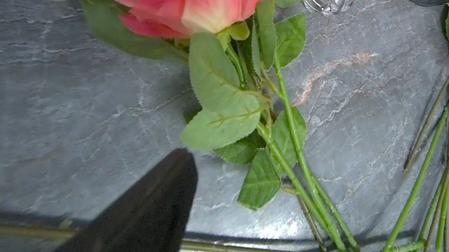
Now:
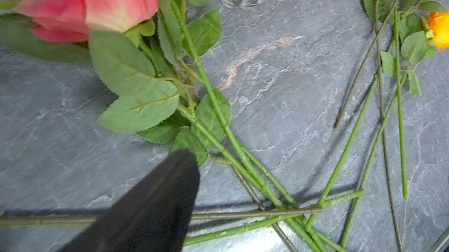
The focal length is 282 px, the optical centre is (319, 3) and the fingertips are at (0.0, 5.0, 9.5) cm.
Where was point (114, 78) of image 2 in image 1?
[204, 89]
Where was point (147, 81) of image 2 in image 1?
[233, 94]
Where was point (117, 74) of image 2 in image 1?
[207, 84]
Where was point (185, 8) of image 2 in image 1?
[273, 9]
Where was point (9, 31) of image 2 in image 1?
[98, 15]
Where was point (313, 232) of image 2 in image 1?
out of view
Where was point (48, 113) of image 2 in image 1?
[124, 112]
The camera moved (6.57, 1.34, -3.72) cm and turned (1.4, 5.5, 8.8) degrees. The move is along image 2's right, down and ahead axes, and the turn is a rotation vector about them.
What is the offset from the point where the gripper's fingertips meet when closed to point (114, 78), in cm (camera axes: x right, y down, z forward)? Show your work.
Same point in image 1: (204, 89)
Lens distortion: small
Corrected for the turn = (204, 89) rotated by (-1.4, -5.5, -8.8) degrees = (186, 120)
Disparity in x = 186 − 114 = 72 px
Pixels from centre = 186 − 319 = -133 px
Depth = (focal length × move right − pixels from centre × move ahead) / disparity = (282 × 6.57 − (-133) × (-3.72)) / 72 = (1852.74 − 494.76) / 72 = 1357.98 / 72 = 18.9 cm
Right of the camera ≈ -13.8 cm
Down from the camera ≈ 4.7 cm
From the fingertips = (right, down, depth) − fingertips = (-13.8, 4.7, 18.9) − (0.0, 5.0, 9.5) = (-13.8, -0.3, 9.4) cm
If I closed now, would that point be between the fingertips? no
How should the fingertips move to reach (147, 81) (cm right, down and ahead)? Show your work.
Same point in image 1: (233, 94)
Lens distortion: small
Corrected for the turn = (233, 94) rotated by (-1.4, -5.5, -8.8) degrees = (218, 120)
Disparity in x = 218 − 147 = 71 px
Pixels from centre = 218 − 319 = -101 px
Depth = (focal length × move right − pixels from centre × move ahead) / disparity = (282 × 6.57 − (-101) × (-3.72)) / 71 = (1852.74 − 375.72) / 71 = 1477.02 / 71 = 20.8 cm
Right of the camera ≈ -12.7 cm
Down from the camera ≈ 5.4 cm
From the fingertips = (right, down, depth) − fingertips = (-12.7, 5.4, 20.8) − (0.0, 5.0, 9.5) = (-12.7, 0.4, 11.3) cm
If I closed now, would that point be between the fingertips? no
